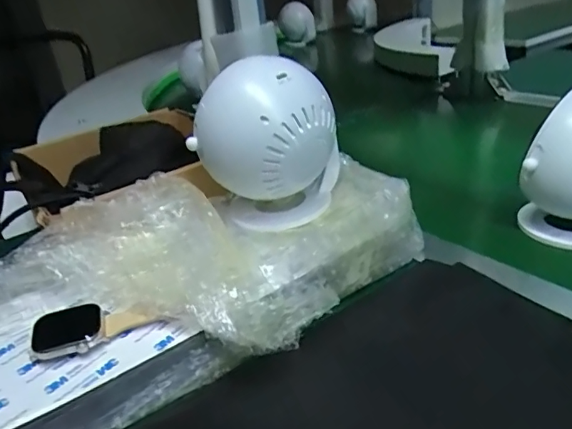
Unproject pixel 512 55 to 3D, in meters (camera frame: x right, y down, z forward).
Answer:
(0.562, -0.394, 1.244)

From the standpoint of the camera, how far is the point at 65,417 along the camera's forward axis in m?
0.27

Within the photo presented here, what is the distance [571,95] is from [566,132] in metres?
0.03

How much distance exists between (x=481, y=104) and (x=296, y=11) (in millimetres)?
974

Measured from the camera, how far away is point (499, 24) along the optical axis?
2.594 ft

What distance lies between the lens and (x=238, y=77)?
35.6 centimetres

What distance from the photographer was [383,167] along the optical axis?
1677mm

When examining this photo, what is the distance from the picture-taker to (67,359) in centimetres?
29.6

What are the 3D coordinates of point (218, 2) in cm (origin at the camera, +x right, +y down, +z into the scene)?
(-7.7, -24.0, 56.7)

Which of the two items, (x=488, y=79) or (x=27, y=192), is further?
(x=488, y=79)

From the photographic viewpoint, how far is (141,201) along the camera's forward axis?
38.1 centimetres

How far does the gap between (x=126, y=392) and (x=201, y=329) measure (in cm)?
5.4

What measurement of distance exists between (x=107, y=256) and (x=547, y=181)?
34.1 cm

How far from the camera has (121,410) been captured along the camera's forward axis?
0.29 m

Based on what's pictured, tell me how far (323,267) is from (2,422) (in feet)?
0.68

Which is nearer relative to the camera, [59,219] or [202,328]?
[202,328]

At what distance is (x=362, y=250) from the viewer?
0.37m

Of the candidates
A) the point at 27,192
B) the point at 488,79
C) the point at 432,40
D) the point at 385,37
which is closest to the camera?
the point at 27,192

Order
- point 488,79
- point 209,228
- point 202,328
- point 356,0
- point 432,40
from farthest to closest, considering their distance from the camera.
point 356,0 > point 432,40 > point 488,79 > point 209,228 > point 202,328

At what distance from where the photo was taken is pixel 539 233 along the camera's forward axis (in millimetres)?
435

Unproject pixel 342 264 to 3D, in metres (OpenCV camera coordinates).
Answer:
(0.040, 0.036, 0.360)

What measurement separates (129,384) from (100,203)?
0.14 metres

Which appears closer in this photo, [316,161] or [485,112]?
[316,161]
